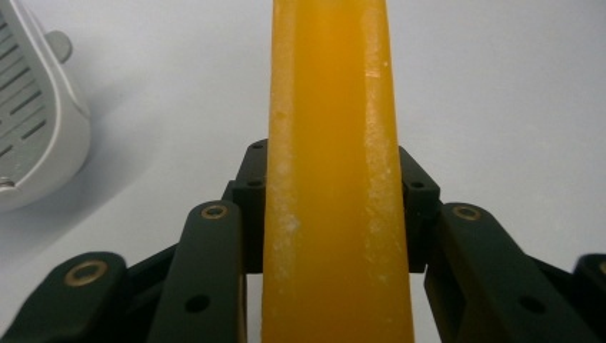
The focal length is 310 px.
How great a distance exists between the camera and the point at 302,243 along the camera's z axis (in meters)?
0.070

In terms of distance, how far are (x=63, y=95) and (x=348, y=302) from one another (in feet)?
0.539

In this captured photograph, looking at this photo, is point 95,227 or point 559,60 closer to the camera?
point 95,227

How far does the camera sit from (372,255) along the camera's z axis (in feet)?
0.229

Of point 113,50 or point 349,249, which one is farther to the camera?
point 113,50

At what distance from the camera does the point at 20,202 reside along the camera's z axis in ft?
0.496

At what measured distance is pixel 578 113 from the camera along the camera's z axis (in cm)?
23.0

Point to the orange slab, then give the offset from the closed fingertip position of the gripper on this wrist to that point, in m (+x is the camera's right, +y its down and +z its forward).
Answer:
(336, 179), offset (0.003, 0.006, -0.033)

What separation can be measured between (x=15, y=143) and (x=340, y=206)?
180 millimetres

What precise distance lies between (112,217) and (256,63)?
5.44 inches

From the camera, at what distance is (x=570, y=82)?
0.237 m

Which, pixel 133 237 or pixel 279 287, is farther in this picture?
pixel 133 237

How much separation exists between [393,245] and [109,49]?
237 millimetres

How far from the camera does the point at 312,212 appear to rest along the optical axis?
7.2 centimetres

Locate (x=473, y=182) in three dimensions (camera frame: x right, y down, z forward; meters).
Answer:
(0.116, 0.007, 0.209)

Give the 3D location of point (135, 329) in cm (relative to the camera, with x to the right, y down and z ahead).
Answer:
(-3.4, 3.2, 6.2)

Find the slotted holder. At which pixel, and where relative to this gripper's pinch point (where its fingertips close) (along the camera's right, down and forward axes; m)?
[36, 122], offset (-0.142, -0.021, 0.051)

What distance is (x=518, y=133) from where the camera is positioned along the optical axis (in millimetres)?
222

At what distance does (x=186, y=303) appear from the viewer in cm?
5.3
